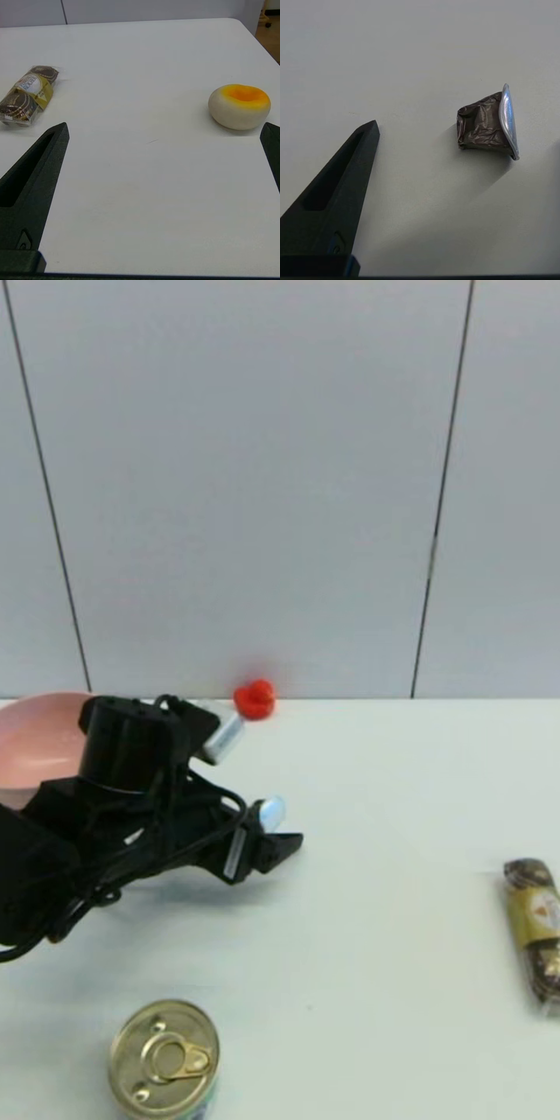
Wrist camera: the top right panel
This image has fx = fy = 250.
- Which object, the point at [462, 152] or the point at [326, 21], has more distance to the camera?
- The point at [326, 21].
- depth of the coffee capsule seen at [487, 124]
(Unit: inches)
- Around 4.4 in.
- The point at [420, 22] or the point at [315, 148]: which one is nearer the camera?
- The point at [315, 148].
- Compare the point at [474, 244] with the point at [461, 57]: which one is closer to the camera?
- The point at [474, 244].
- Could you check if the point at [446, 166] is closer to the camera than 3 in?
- No.
